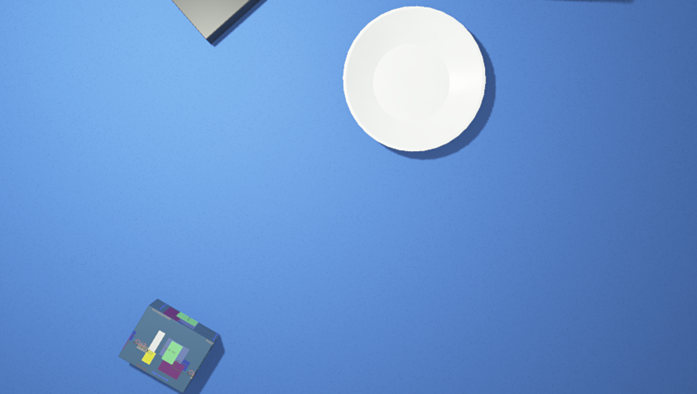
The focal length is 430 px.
In camera coordinates, the spot at (435,52) has a depth of 50.4 cm.
The distance of the box at (168,345) from the spot at (598,41) is about 61.5 cm.
The image puts the box at (168,345) at a depth of 49.9 cm.
The plate at (414,78) lies at a distance from the spot at (2,123) of about 48.2 cm.
From where the picture was taken, the plate at (414,78) is about 50.6 cm away.
The distance from the camera to the spot at (129,262) comes out to 51.8 cm.
Straight-line distance, the spot at (129,262) to the spot at (439,93): 41.9 cm.
